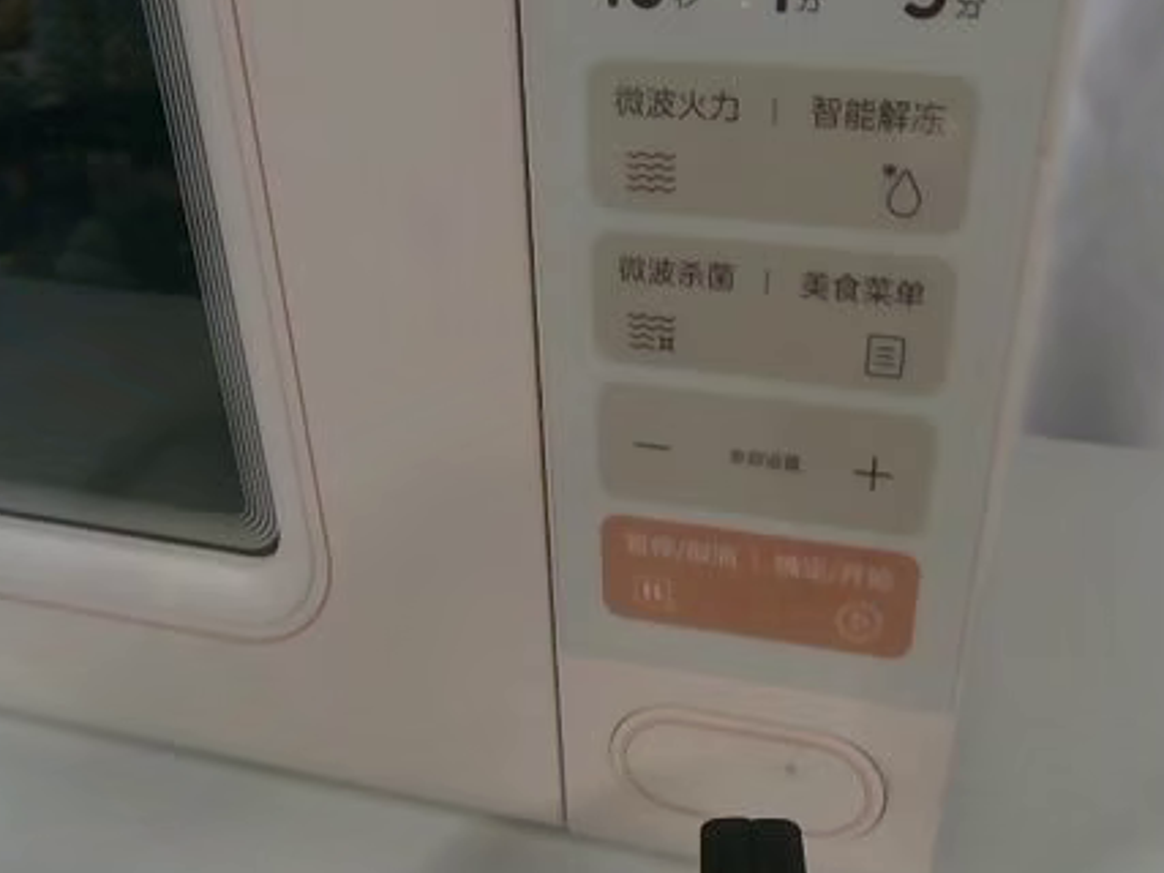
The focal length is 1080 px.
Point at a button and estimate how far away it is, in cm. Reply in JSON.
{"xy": [707, 767], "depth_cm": 22.3}
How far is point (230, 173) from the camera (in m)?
0.19
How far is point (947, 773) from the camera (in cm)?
21.1
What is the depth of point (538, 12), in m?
0.16
